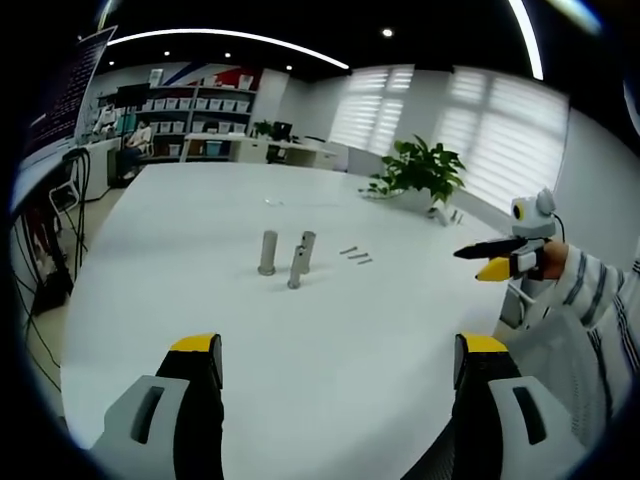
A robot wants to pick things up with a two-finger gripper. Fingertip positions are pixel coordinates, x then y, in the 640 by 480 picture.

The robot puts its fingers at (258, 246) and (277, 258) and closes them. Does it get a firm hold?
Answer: Yes

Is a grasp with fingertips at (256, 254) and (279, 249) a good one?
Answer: Yes

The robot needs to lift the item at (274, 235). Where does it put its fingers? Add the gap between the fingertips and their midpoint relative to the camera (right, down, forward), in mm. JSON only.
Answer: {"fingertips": [[254, 250], [282, 254]], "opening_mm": 40, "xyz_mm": [-93, 11, 292]}

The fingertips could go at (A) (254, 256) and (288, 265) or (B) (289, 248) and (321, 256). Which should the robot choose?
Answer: B

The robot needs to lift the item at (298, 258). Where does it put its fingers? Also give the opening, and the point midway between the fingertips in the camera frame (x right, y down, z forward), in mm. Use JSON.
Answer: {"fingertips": [[282, 255], [315, 265]], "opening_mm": 49, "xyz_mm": [-50, 22, 294]}

